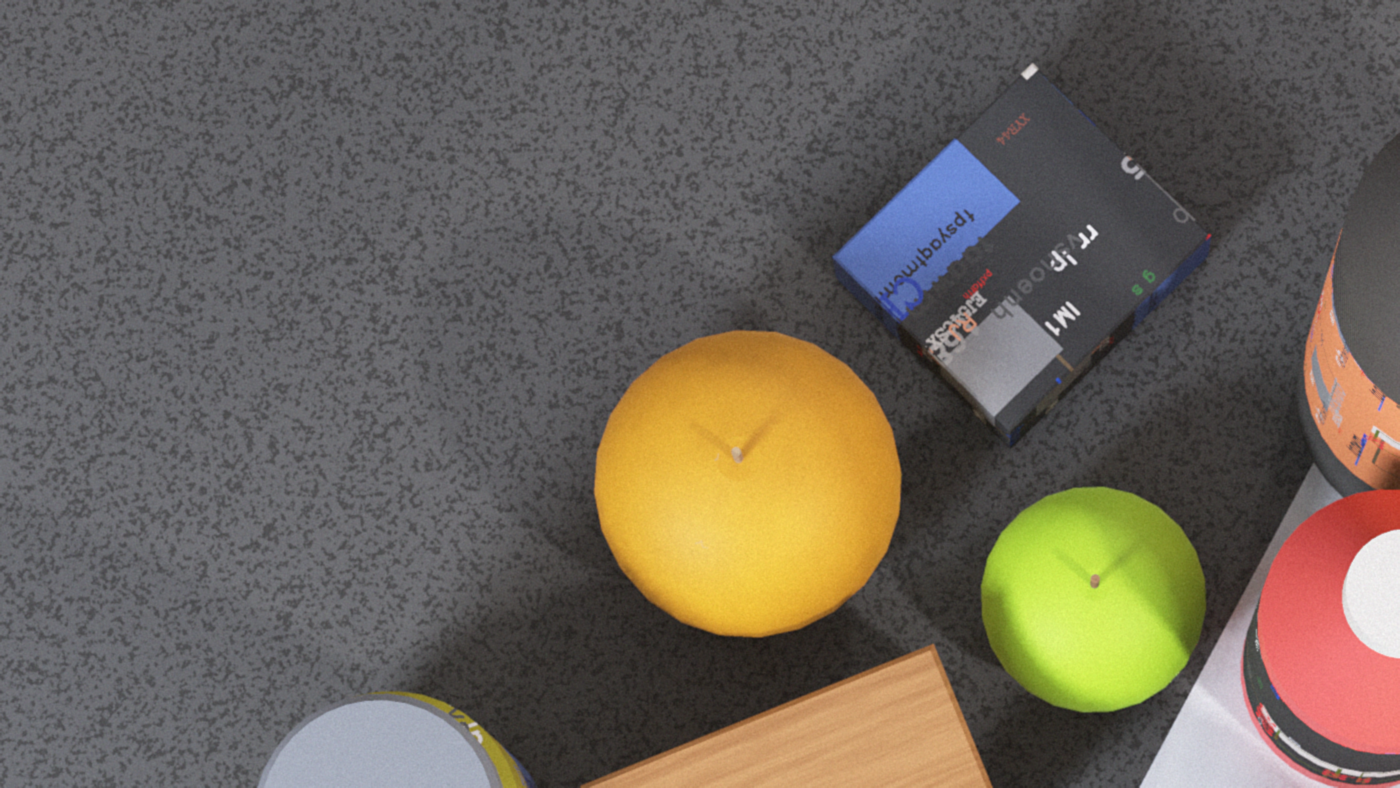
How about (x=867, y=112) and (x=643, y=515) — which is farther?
(x=867, y=112)

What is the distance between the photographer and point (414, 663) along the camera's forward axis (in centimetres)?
121.1

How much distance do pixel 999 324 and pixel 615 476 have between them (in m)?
0.119

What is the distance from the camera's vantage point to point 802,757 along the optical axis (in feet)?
3.703

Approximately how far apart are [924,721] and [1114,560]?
69 mm

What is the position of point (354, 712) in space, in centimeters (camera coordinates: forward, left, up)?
(110.7, 9.0, -8.3)

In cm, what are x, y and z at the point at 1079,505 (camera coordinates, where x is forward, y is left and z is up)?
(115.6, -10.3, -3.0)

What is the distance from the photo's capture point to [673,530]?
1140 millimetres

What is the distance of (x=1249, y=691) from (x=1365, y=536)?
0.111 meters

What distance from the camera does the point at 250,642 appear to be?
3.989 ft

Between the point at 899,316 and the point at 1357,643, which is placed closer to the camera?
the point at 1357,643

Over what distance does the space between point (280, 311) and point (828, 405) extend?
0.181 metres

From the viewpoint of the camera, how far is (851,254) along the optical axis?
1194mm

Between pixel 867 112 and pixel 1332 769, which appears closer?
pixel 1332 769

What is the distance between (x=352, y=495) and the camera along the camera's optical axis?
48.10 inches

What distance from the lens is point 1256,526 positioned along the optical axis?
47.25 inches

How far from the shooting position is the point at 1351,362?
1.061 metres
